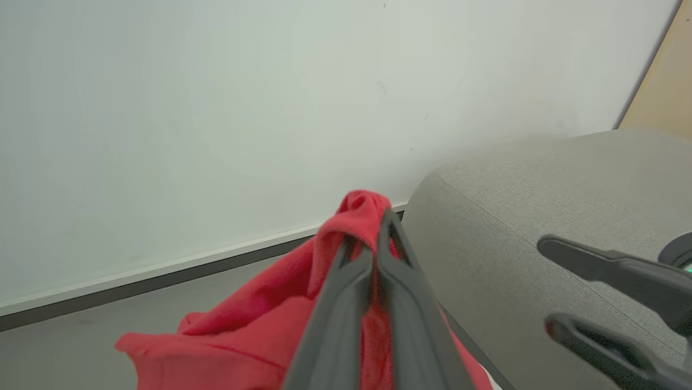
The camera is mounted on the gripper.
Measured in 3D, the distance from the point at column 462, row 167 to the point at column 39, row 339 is 0.89 meters.
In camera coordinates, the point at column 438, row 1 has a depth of 0.69 meters.
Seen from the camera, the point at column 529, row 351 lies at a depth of 0.46 meters.
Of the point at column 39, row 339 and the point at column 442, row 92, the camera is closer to the point at column 39, row 339.
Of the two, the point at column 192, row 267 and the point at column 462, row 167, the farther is the point at column 192, row 267.
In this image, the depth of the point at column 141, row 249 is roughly 0.68 meters.
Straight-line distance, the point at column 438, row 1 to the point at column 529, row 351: 0.72 meters.
